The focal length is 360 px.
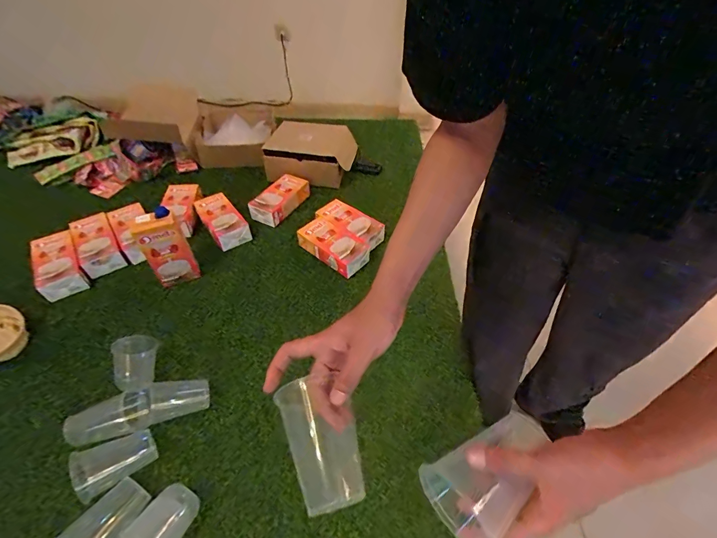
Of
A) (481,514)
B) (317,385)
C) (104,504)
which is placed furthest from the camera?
(104,504)

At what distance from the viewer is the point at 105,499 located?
0.587m

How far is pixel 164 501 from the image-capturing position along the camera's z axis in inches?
23.08

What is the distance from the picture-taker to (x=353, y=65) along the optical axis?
1.655 m

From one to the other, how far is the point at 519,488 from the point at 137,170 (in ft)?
4.503

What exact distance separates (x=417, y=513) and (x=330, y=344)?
44.2 cm

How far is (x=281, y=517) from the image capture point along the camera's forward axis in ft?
2.017

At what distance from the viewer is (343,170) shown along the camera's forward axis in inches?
49.54

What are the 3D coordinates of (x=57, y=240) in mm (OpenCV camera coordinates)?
(-790, -74, 948)

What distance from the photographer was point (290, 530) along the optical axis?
60.2cm

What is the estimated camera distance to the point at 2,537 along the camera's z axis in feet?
1.918

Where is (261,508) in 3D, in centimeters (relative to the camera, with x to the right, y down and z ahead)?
(-16.7, 41.3, 62.1)

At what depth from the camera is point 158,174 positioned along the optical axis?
1.255 metres

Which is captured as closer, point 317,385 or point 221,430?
point 317,385

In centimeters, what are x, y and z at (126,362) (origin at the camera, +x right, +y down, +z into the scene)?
(-48.8, 19.5, 75.7)

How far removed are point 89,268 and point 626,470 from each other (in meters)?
1.093

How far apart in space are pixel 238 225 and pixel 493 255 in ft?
2.323

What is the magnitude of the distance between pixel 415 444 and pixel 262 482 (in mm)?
293

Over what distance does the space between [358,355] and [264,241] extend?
779 millimetres

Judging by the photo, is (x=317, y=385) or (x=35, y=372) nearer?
(x=317, y=385)

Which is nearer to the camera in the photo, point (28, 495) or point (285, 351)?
point (285, 351)

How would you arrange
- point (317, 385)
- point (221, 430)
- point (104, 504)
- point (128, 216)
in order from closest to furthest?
point (317, 385) < point (104, 504) < point (221, 430) < point (128, 216)

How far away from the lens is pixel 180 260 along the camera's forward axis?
2.910 ft
